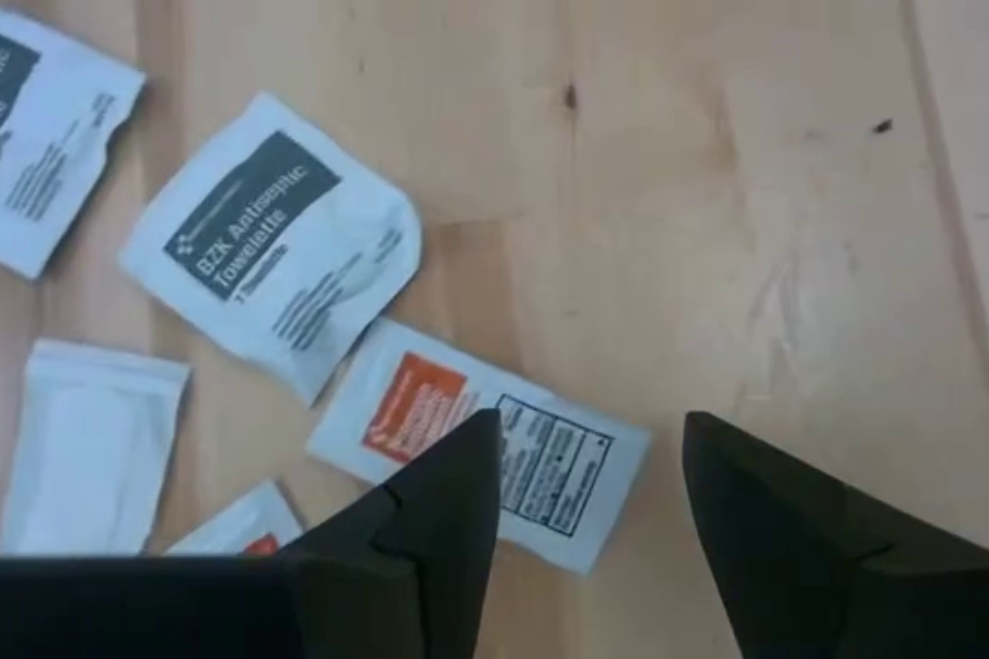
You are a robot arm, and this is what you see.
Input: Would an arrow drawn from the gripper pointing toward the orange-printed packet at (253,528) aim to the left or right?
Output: left
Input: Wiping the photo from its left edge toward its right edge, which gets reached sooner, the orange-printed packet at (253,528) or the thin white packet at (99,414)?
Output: the thin white packet
